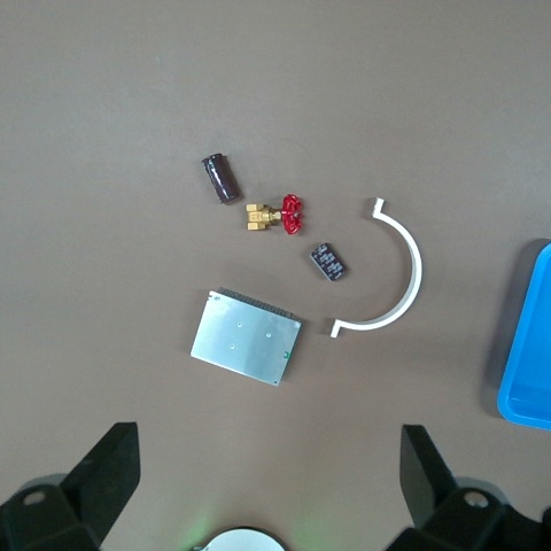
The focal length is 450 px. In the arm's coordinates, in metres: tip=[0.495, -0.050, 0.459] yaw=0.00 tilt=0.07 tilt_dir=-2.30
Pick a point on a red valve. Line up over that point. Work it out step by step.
Red valve: pixel (292, 215)
Spot straight below the gripper: (306, 277)
Gap right in the image ≈ -0.015 m
Gap up in the image ≈ 0.087 m
Image right, in the arm's axes = (cos(yaw), sin(yaw)) = (cos(0.00), sin(0.00)) = (1.000, 0.000)
Image up, in the arm's axes = (-sin(yaw), cos(yaw)) = (0.000, 1.000)
Move = gap right × image right + gap up × image up = -0.015 × (1.000, 0.000) + 0.087 × (0.000, 1.000) = (-0.015, 0.087) m
New position = tip + move = (0.495, -0.050) + (-0.015, 0.087) = (0.480, 0.037) m
Distance to move = √((-0.015)² + 0.087²) = 0.088 m
Lined up before the move (within 0.02 m)? 0.088 ≥ 0.02, so no
